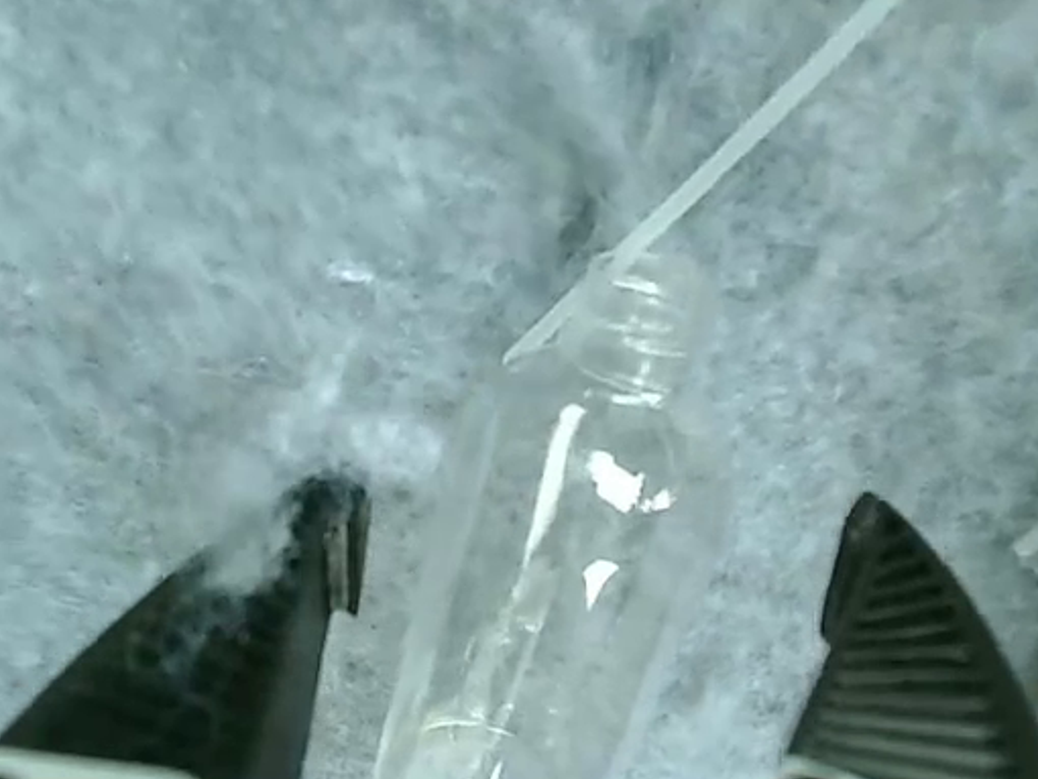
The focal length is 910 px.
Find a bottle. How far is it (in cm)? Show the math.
Location: (579, 519)
Opposite edges: (437, 514), (707, 573)
Size in pixels = sqrt((707 - 437)^2 + (573 - 514)^2) = 276 px
True size: about 5.1 cm
Depth = focal length * true size / size in pixels = 910 * 5.1 / 276 = 16.8 cm
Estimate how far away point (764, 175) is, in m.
0.135
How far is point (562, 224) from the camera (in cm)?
14.0
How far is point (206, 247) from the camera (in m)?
0.145
